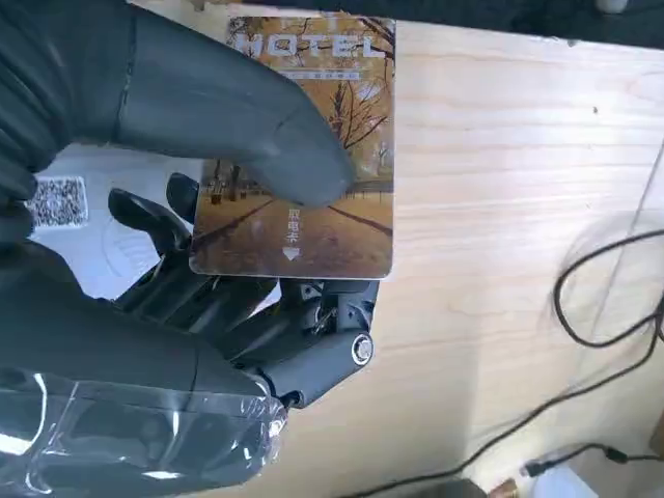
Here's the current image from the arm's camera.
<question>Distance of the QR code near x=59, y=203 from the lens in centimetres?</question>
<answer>The distance from the camera to the QR code near x=59, y=203 is 24 centimetres.</answer>
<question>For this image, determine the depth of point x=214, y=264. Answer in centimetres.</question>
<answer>The range from the camera to point x=214, y=264 is 12 centimetres.</answer>
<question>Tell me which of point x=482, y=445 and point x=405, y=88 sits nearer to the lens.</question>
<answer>Of point x=482, y=445 and point x=405, y=88, the camera is closer to point x=405, y=88.</answer>
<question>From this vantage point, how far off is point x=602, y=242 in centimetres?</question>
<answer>The estimated depth of point x=602, y=242 from the camera is 36 centimetres.</answer>
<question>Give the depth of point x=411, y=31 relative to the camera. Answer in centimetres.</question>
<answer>The distance from the camera to point x=411, y=31 is 23 centimetres.</answer>
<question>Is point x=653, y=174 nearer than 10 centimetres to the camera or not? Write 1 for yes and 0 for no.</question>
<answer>0</answer>
